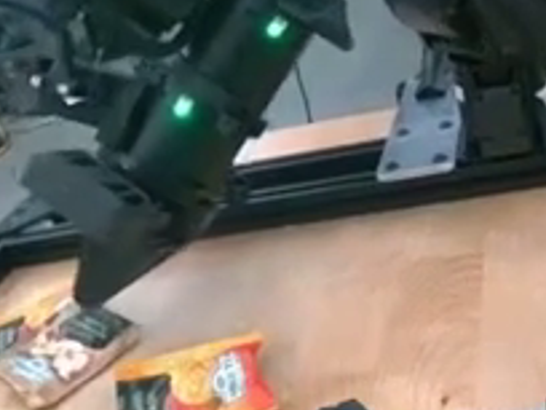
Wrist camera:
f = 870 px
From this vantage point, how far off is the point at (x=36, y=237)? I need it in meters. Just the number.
0.644

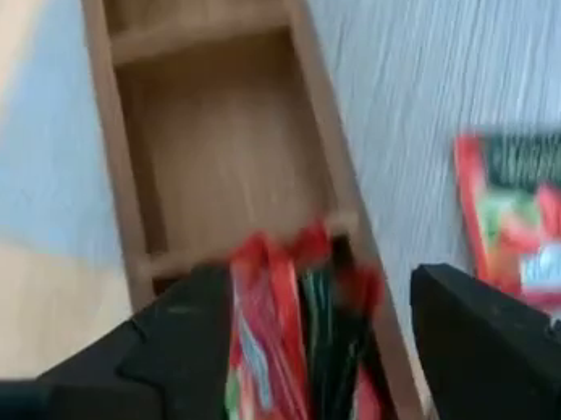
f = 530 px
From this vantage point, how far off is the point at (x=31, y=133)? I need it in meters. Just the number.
0.227

